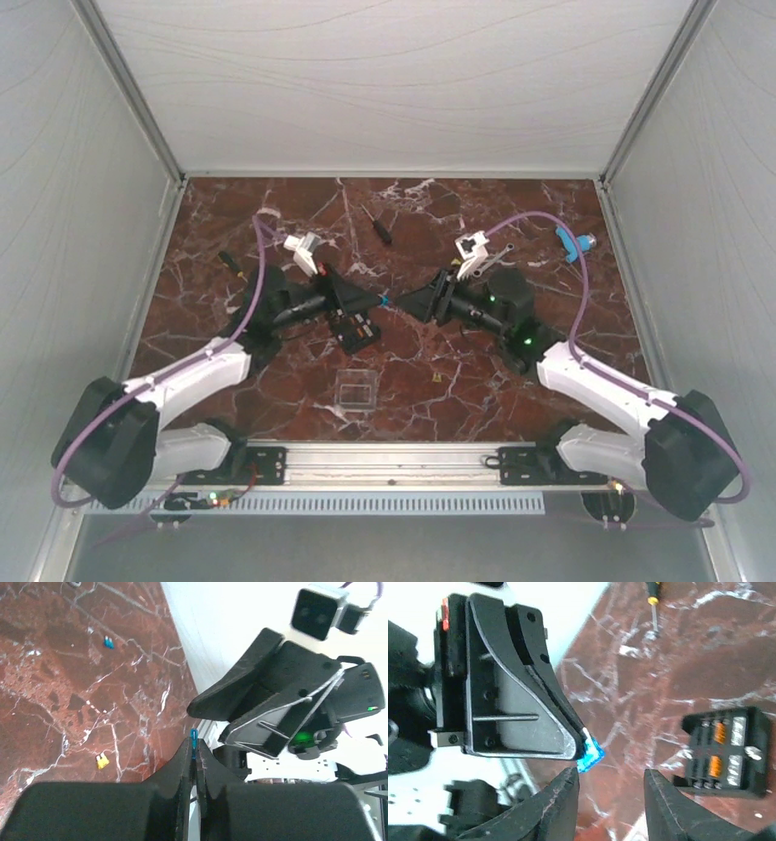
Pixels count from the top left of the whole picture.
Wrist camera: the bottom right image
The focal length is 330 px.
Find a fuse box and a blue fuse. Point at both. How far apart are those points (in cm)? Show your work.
Fuse box: at (727, 752), depth ≈ 32.0 cm
Blue fuse: at (590, 758), depth ≈ 17.3 cm
Gap across the image ≈ 12.4 cm
Depth gap = 32.0 − 17.3 = 14.7 cm
Distance = √(gap across the image² + depth gap²) = √(12.4² + 14.7²) = 19.2 cm
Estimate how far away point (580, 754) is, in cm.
17.3
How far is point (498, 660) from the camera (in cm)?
19.1
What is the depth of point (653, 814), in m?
0.116
